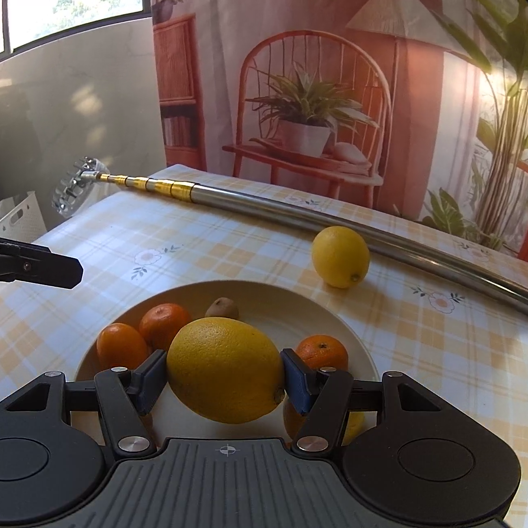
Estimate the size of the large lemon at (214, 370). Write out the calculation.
Actual size ≈ 4.9 cm
Endpoints: (167, 370), (283, 370)
Size in the image = 283 − 167 = 116 px
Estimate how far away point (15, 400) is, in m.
0.065
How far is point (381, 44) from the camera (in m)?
0.438
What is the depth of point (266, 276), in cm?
30.2
